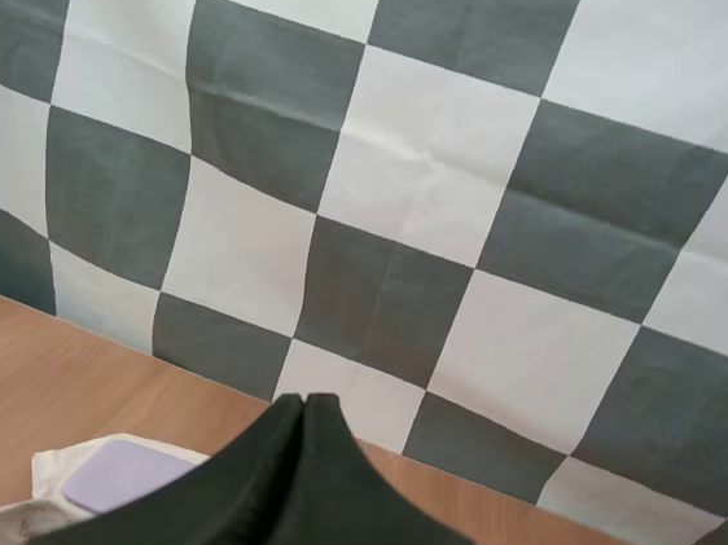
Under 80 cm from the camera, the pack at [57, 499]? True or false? true
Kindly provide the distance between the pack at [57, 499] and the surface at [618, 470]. about 49.6 cm
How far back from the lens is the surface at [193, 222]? about 53.3 cm
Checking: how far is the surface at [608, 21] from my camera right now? about 38.3 cm
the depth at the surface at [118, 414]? about 49.1 cm
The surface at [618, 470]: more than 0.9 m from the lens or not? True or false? false
